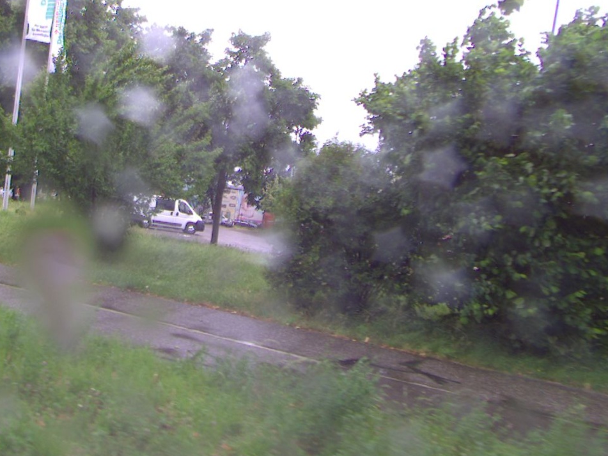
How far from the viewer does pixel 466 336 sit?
32.7 ft

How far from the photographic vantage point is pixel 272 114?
2123cm

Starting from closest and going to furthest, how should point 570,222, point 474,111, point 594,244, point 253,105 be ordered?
point 594,244 < point 570,222 < point 474,111 < point 253,105

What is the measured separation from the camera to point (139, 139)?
13120 millimetres

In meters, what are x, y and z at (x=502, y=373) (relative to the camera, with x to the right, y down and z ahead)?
(2.45, 1.77, 8.59)

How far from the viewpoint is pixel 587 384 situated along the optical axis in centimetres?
846

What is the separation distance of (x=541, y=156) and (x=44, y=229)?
13.7 meters

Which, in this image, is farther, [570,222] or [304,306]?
[304,306]

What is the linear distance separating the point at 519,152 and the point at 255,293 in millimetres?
5041

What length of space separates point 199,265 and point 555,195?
324 inches

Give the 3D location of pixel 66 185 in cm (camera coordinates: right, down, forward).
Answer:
(-510, -88, 1297)

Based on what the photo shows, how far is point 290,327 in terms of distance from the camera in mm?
9363

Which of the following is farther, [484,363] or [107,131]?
[107,131]

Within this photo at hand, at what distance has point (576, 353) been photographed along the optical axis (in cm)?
911

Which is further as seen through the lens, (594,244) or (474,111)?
(474,111)

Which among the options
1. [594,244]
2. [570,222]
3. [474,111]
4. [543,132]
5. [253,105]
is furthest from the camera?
[253,105]

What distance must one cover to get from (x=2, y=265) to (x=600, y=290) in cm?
994

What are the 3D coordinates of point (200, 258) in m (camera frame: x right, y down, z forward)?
(-2.49, 0.69, 14.93)

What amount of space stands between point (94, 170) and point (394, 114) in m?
5.78

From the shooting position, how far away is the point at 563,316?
878 centimetres

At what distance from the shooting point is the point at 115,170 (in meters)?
13.1

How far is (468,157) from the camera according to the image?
9.53 meters

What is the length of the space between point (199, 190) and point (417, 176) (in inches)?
213
